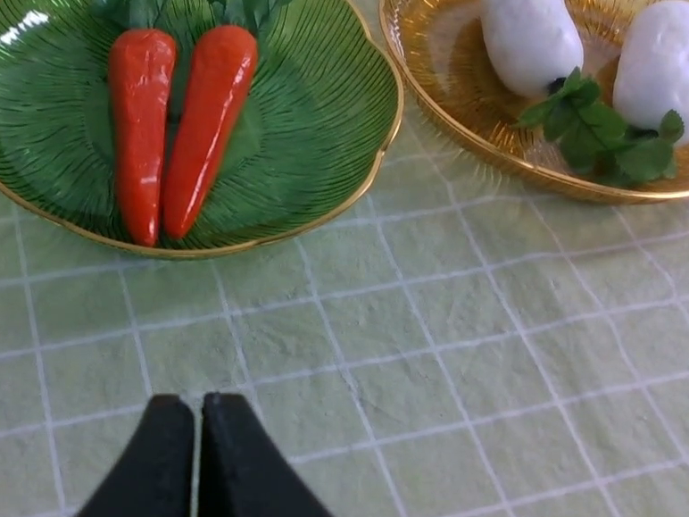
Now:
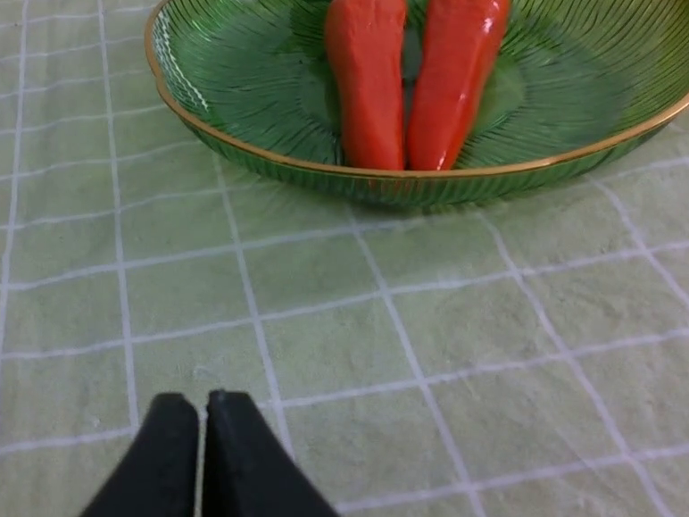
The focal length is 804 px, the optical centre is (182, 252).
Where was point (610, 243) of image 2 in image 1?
[294, 290]
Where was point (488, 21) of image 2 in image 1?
[236, 84]
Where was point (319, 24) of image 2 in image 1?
[107, 43]
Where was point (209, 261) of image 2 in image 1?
[1, 292]
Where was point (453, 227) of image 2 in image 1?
[190, 269]
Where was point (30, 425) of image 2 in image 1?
out of view
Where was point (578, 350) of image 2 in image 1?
[258, 381]
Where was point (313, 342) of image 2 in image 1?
[78, 371]
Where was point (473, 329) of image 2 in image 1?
[192, 362]
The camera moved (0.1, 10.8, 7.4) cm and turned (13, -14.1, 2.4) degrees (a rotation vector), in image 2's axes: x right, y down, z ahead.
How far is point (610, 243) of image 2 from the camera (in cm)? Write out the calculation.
Match in image 1: (294, 290)
Lens distortion: small
Without the rotation = (294, 290) rotated by (-13, 14.1, -2.4) degrees = (523, 479)
Parallax in y = 479 - 243 = 236 px
Pixels from centre = 479 - 252 = 227 px
Depth = (focal length × move down - pixels from centre × move ahead) / parallax = (804 × 10.8 - 227 × 7.4) / 236 = (8683.2 - 1679.8) / 236 = 7003.4 / 236 = 29.7 cm
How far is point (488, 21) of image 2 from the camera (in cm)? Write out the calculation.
Match in image 1: (236, 84)
Lens distortion: small
Without the rotation = (236, 84) rotated by (-13, 14.1, -2.4) degrees = (436, 260)
Parallax in y = 260 - 21 = 239 px
Pixels from centre = 260 - 252 = 8 px
Depth = (focal length × move down - pixels from centre × move ahead) / parallax = (804 × 10.8 - 8 × 7.4) / 239 = (8683.2 - 59.2) / 239 = 8624 / 239 = 36.1 cm
